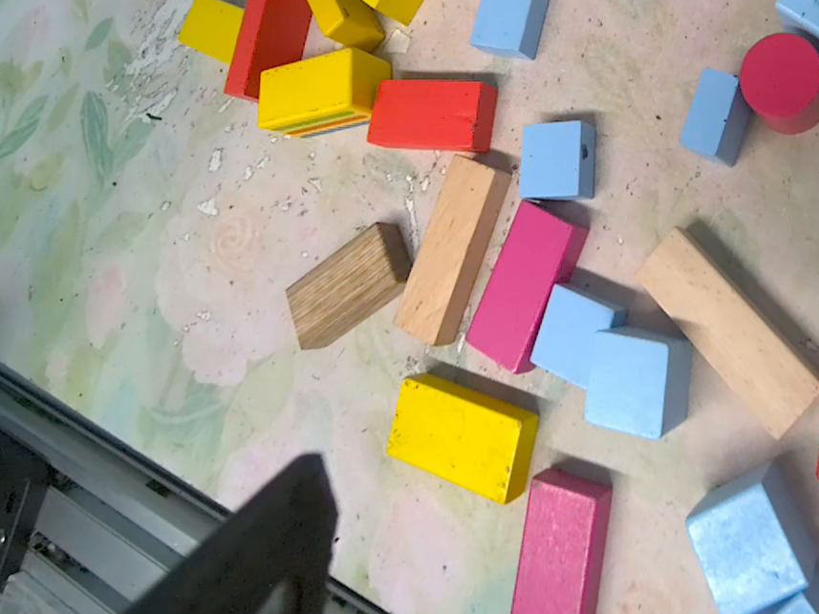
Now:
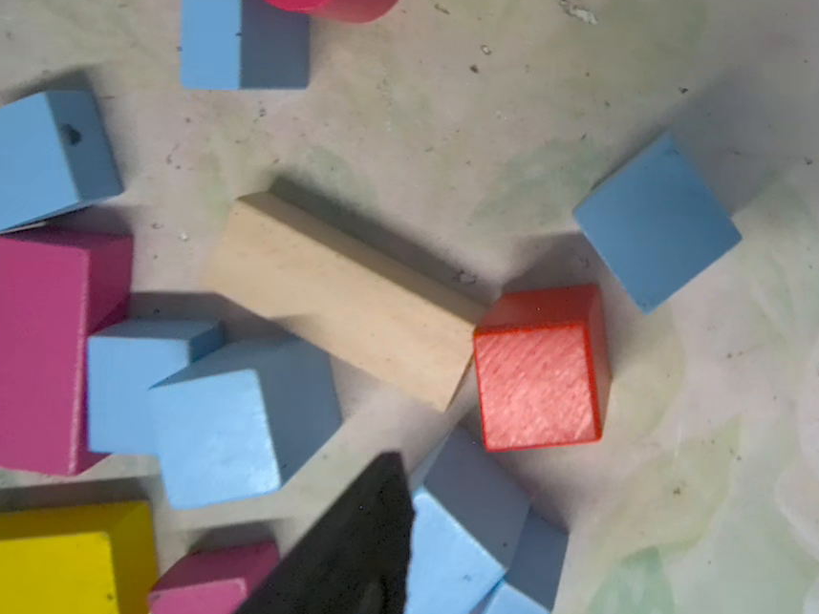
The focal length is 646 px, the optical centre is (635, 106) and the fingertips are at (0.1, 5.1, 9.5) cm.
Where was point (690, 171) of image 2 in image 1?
out of view
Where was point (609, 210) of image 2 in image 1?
out of view
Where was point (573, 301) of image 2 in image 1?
out of view
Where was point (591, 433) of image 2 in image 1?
out of view
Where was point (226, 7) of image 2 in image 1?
[724, 101]
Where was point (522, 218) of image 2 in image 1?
out of view
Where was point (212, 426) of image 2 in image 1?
[631, 374]
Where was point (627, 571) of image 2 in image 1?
out of view
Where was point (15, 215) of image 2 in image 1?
[537, 191]
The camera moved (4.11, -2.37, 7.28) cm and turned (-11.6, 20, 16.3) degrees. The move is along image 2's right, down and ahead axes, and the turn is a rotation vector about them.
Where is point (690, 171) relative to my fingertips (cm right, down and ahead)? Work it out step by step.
In image 1: out of view, so can't triangulate
Estimated depth ~ 15.5 cm
Right of the camera ~ 1.3 cm
Down from the camera ~ 1.4 cm
Offset = (right, down, depth) - fingertips = (1.3, 1.4, 15.5) - (0.1, 5.1, 9.5) = (1.2, -3.7, 6.0) cm
Is that point where the fingertips would close? no
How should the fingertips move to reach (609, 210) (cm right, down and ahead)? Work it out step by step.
In image 1: out of view, so can't triangulate
Estimated depth ~ 15.6 cm
Right of the camera ~ -0.6 cm
Down from the camera ~ 2.3 cm
Offset = (right, down, depth) - fingertips = (-0.6, 2.3, 15.6) - (0.1, 5.1, 9.5) = (-0.7, -2.8, 6.1) cm
Is that point where the fingertips would close? no
